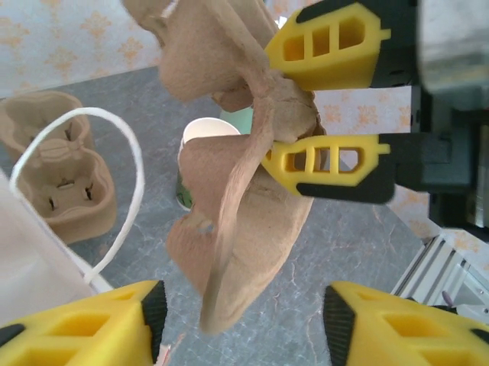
Say whether the cup at x=208, y=126 is left of the gripper.
Yes

How far does the hand have to reach forward to get level with the cup at x=208, y=126? I need it in millimeters. Say it as you would aloud.
Three hundred fifty-seven millimetres

